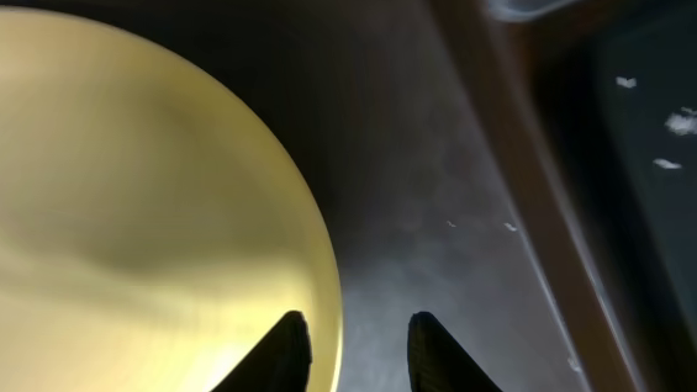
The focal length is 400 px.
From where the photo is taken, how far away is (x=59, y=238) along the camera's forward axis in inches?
5.24

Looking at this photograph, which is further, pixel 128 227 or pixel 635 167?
pixel 635 167

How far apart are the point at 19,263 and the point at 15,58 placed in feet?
0.21

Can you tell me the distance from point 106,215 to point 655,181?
0.20m

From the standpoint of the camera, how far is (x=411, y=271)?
149 millimetres

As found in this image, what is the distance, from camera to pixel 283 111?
5.66 inches

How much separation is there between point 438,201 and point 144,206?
10.4 cm

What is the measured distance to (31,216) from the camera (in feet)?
0.43

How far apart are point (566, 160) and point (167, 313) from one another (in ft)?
0.51

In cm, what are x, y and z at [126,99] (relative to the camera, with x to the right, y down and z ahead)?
(-7.2, -3.2, 13.0)

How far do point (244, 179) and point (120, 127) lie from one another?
0.04m

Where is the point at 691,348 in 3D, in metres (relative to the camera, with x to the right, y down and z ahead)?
(0.140, 0.062, 0.161)

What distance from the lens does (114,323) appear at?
0.447ft

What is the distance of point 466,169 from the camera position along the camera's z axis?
151 millimetres

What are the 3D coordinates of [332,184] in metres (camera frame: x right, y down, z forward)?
(-0.006, -0.004, 0.146)

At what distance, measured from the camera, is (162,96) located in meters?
0.13

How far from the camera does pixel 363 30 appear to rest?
0.15 m

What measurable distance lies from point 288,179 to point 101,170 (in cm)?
6.2

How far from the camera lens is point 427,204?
0.15m
